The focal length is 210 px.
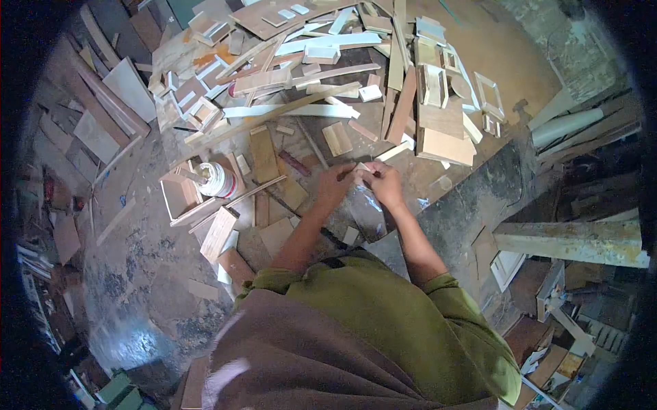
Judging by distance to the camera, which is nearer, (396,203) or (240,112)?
(396,203)

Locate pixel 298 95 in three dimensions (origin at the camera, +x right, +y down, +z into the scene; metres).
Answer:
(-0.102, -0.295, 0.516)

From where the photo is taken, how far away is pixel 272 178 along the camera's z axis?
54.0 centimetres

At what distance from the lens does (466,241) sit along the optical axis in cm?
158.2

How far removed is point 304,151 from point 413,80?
39.8 cm

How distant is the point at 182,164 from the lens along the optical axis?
0.51 metres

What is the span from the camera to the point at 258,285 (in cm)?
34.1

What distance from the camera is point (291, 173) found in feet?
1.80

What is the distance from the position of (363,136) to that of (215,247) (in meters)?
0.51

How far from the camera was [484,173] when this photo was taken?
1626 mm

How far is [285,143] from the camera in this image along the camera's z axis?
0.56m

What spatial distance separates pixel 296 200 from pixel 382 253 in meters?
1.10

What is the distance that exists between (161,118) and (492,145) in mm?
1234

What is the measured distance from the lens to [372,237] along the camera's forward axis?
21.25 inches

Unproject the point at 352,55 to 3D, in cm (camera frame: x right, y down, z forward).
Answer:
(5.3, -46.4, 53.7)

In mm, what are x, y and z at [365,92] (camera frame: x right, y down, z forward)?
(82, -303, 514)

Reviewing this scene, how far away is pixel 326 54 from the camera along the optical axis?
517 millimetres

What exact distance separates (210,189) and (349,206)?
34.0 centimetres

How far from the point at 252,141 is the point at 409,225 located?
18.20 inches

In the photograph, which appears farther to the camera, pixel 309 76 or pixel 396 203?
pixel 309 76
